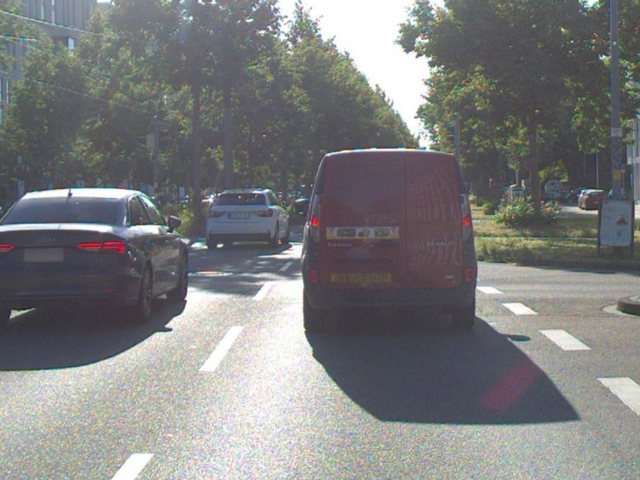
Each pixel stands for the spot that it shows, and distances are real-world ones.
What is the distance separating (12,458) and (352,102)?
65.3 m

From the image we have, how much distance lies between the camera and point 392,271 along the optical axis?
11.7m

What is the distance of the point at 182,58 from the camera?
4073cm

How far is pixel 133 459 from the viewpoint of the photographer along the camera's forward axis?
7014 millimetres

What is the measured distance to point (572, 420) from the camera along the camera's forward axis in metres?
7.84

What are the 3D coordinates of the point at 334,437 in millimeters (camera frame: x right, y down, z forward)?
(92, 1133, 7582)

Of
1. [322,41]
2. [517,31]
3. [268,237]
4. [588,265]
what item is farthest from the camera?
[322,41]

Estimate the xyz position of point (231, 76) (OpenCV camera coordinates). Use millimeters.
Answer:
(-2832, -5036, 40172)

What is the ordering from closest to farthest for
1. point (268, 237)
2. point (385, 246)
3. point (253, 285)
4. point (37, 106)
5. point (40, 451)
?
1. point (40, 451)
2. point (385, 246)
3. point (253, 285)
4. point (268, 237)
5. point (37, 106)

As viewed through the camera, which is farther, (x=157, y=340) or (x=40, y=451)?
(x=157, y=340)

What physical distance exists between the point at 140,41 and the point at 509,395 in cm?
3400

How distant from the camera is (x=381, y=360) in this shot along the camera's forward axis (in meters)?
10.5

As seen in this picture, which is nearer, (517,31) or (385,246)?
(385,246)

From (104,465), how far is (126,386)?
2.50 meters

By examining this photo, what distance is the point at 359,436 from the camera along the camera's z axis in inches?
294

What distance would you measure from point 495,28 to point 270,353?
2706cm

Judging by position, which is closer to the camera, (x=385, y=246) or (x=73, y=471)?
(x=73, y=471)

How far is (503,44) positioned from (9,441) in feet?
103

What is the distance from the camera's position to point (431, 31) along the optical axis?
4067cm

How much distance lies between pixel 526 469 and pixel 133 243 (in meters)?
7.22

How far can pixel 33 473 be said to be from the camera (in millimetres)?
6783

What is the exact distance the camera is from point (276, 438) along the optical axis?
739 cm

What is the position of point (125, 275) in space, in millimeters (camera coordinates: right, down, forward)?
(-1914, 331, 12531)
